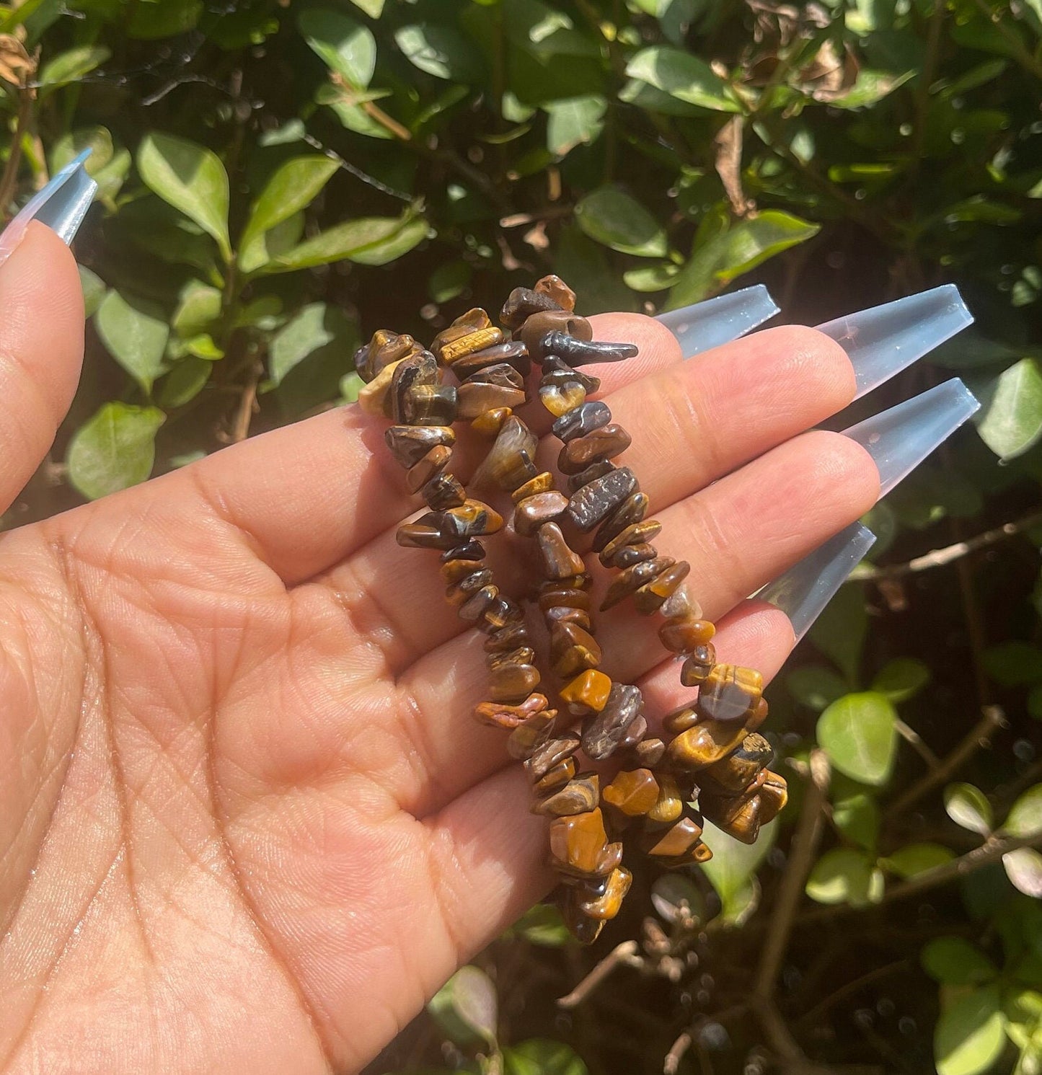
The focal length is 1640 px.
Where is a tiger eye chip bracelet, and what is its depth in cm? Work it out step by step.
Position in the image: (564, 599)
Edge pixels: (457, 319), (678, 862)
Apparent size = sqrt((678 - 457)^2 + (862 - 319)^2) = 586 px
True size ≈ 8.0 cm
Depth = focal length * true size / apparent size = 1640 * 8.0 / 586 = 22.4 cm
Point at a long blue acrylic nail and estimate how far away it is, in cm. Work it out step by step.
Position in the image: (897, 333)
Edge pixels: (847, 355), (965, 303)
Apparent size = sqrt((965 - 847)^2 + (355 - 303)^2) = 129 px
True size ≈ 1.8 cm
Depth = focal length * true size / apparent size = 1640 * 1.8 / 129 = 22.9 cm
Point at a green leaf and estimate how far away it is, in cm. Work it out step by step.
Position in the image: (355, 243)
Edge pixels: (262, 267), (428, 226)
Apparent size = sqrt((428 - 262)^2 + (267 - 226)^2) = 171 px
True size ≈ 2.4 cm
Depth = focal length * true size / apparent size = 1640 * 2.4 / 171 = 23.0 cm
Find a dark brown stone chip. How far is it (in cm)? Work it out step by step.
Position in the image: (612, 722)
Edge pixels: (589, 758), (634, 687)
Apparent size = sqrt((634 - 589)^2 + (758 - 687)^2) = 84 px
True size ≈ 1.1 cm
Depth = focal length * true size / apparent size = 1640 * 1.1 / 84 = 21.5 cm
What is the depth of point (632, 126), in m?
0.249
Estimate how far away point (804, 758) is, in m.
0.245
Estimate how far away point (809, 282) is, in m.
0.265
